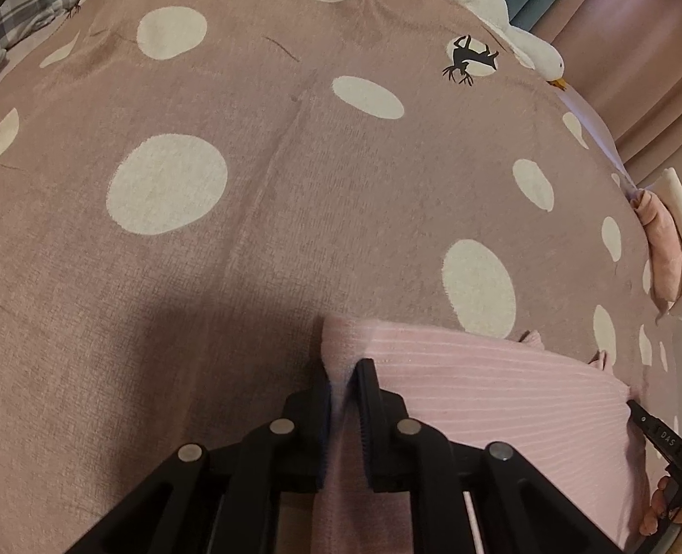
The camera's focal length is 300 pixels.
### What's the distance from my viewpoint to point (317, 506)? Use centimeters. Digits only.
8.6

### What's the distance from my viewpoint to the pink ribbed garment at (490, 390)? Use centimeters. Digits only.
13.4

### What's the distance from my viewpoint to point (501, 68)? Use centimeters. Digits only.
27.4

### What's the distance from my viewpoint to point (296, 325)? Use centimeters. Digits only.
12.2

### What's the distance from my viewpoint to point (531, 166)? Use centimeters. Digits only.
27.9

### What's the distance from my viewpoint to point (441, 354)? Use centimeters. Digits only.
13.1

